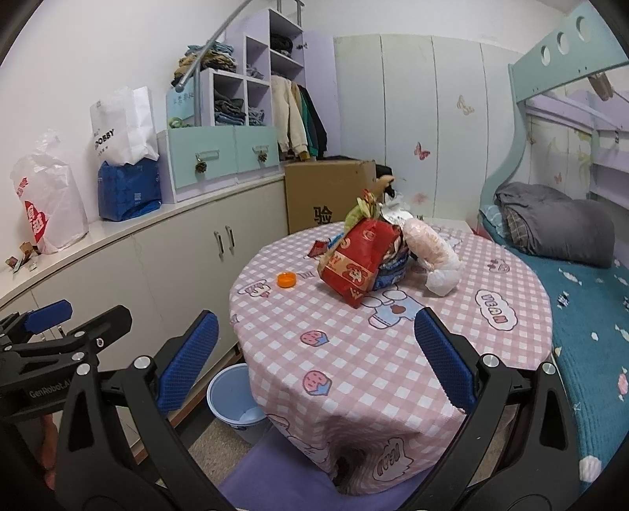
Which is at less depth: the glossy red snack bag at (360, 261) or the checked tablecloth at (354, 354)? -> The checked tablecloth is closer to the camera.
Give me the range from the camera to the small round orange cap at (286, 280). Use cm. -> I'd say 37.9 cm.
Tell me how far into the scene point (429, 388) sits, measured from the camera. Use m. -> 0.179 m from the camera.
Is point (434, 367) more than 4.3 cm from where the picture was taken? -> yep
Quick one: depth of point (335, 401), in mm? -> Roughly 181 mm.
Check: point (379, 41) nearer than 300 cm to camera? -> yep
